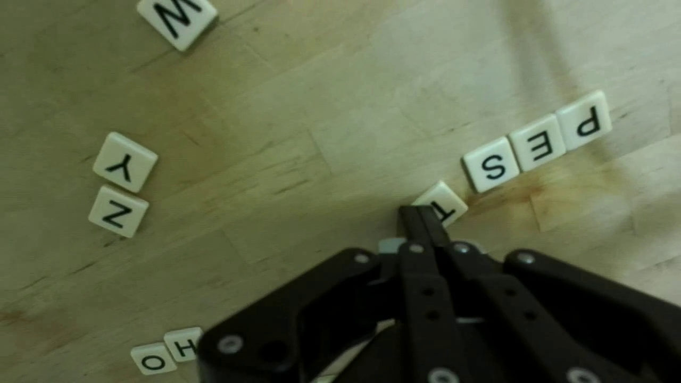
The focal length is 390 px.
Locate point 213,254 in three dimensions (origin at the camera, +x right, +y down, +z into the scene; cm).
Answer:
(-6.0, 2.8, 17.9)

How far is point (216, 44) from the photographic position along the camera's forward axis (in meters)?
0.14

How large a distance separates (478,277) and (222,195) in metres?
0.11

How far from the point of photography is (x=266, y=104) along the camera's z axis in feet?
0.49

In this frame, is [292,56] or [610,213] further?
[610,213]

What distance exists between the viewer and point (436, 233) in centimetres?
14.1

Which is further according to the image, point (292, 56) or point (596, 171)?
point (596, 171)

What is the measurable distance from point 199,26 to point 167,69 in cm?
2.1

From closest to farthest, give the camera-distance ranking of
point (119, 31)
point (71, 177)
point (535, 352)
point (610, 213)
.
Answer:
point (535, 352), point (119, 31), point (71, 177), point (610, 213)

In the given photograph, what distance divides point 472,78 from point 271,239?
10.8 cm

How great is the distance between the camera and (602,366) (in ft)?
0.23

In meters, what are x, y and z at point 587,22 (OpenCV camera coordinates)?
(0.088, -0.062, 0.141)

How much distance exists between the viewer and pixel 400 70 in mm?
145

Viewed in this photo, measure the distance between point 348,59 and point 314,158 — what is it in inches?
1.61

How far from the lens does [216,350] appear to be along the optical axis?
0.08 metres

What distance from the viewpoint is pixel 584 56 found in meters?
0.15

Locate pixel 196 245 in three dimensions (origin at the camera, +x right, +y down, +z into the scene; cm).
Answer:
(-6.7, 2.4, 17.6)

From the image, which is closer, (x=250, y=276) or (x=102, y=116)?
(x=102, y=116)

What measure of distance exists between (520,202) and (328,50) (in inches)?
4.23

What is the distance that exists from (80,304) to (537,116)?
22.3 cm

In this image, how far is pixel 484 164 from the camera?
0.16 m

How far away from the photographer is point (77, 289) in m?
0.18

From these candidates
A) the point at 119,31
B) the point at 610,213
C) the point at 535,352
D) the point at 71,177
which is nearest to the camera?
the point at 535,352
